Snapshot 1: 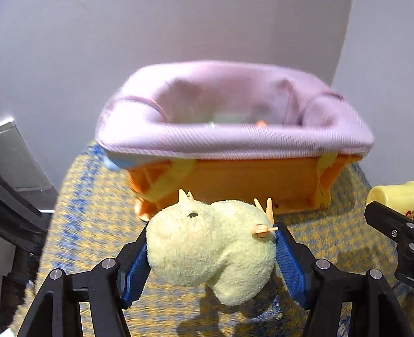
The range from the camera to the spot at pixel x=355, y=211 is 22.6 cm.
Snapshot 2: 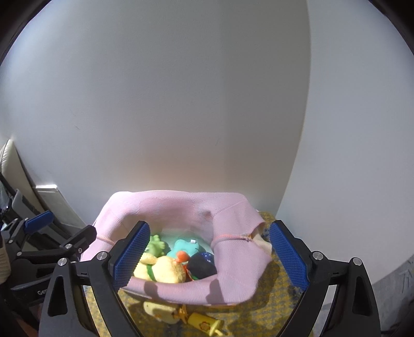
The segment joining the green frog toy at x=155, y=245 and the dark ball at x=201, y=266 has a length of 10.9 cm.
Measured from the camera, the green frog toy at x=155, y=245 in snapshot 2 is 28.6 cm away.
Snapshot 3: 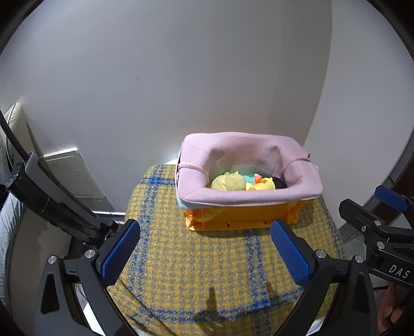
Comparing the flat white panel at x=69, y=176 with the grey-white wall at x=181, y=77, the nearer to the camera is the grey-white wall.
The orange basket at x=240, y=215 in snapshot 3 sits 33.5 cm from the camera.
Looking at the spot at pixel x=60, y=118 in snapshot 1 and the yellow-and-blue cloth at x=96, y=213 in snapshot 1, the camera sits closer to the yellow-and-blue cloth at x=96, y=213 in snapshot 1.
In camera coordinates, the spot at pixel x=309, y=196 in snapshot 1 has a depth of 24.9 cm.
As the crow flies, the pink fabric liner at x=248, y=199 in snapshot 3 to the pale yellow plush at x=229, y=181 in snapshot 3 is 5.9 cm.
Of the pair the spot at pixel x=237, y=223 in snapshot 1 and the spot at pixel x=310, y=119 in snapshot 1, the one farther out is the spot at pixel x=310, y=119 in snapshot 1.
